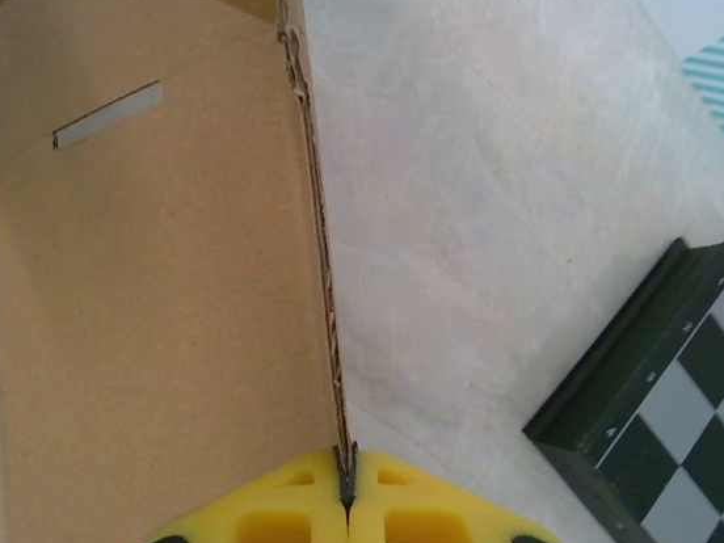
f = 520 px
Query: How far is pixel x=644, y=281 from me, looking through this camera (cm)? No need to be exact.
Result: 34 cm or so.
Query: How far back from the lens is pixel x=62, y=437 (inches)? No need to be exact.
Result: Looks like 7 in.
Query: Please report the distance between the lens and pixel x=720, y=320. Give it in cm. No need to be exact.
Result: Pixel x=720, y=320 sits about 30 cm away.
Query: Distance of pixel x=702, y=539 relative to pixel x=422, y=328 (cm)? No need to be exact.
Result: Roughly 19 cm in a straight line.
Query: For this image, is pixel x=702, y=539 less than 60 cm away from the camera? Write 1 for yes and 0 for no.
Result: 1
